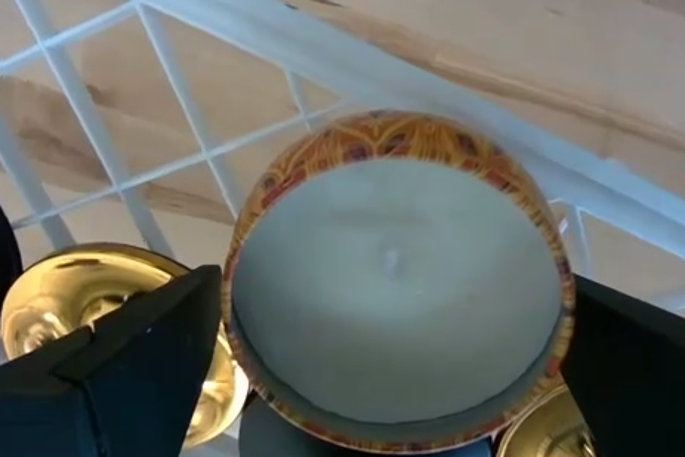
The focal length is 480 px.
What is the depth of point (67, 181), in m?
0.281
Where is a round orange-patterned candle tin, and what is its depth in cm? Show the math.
Pixel: (398, 286)
Edges: (229, 339), (555, 230)
Size in the image = √((555 − 229)² + (339 − 230)²) = 344 px
True size ≈ 6.0 cm
Distance = focal length × true size ÷ size in the image = 480 × 6.0 ÷ 344 = 8.4 cm
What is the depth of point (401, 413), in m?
0.095
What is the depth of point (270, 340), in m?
0.092
